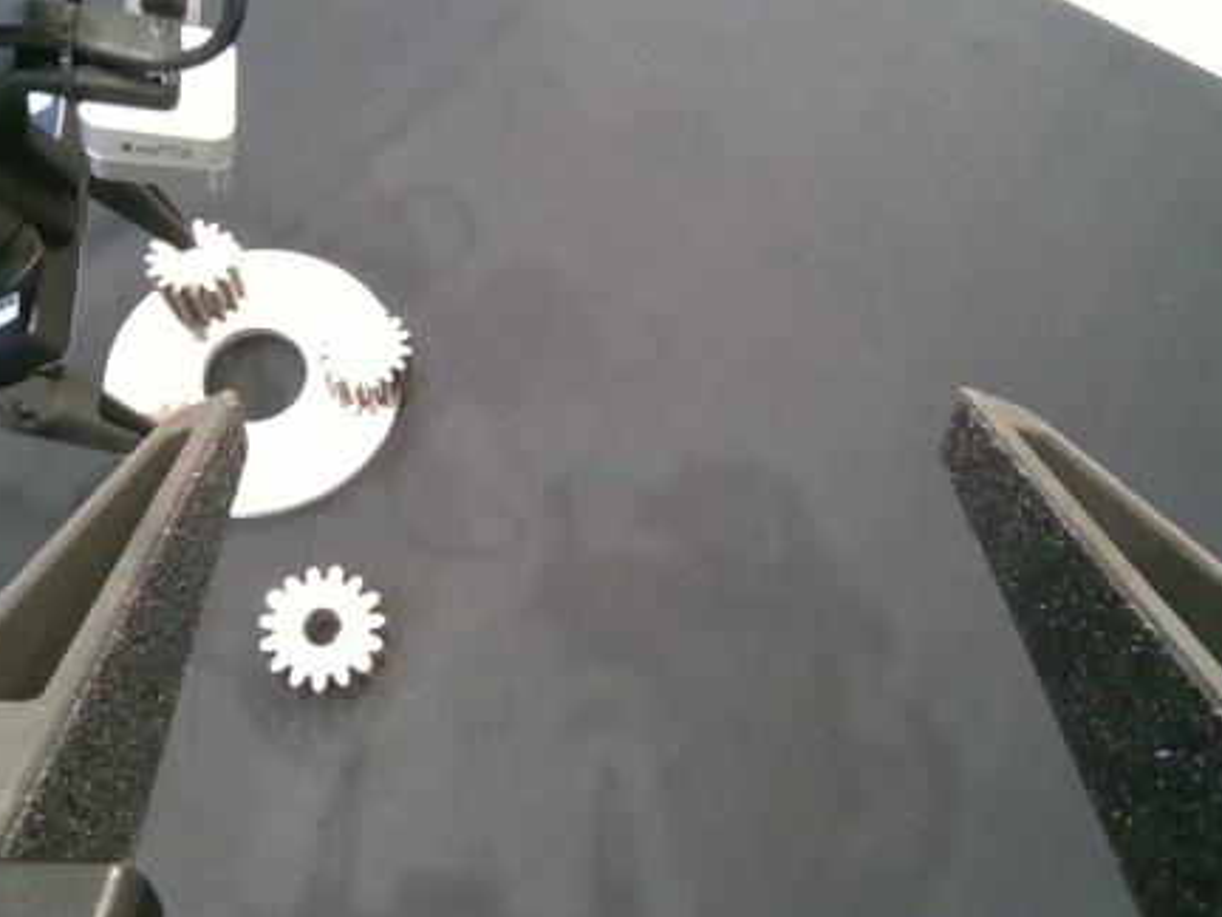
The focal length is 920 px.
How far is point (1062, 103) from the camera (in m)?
0.543
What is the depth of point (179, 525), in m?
0.100
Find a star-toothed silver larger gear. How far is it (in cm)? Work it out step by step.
Location: (323, 643)
Endpoints: (261, 628), (383, 628)
Span in the image = 383 - 261 = 122 px
Real span ~ 5.2 cm
Depth = focal length * real span / span in the image = 920 * 5.2 / 122 = 39.2 cm
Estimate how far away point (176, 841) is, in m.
0.367
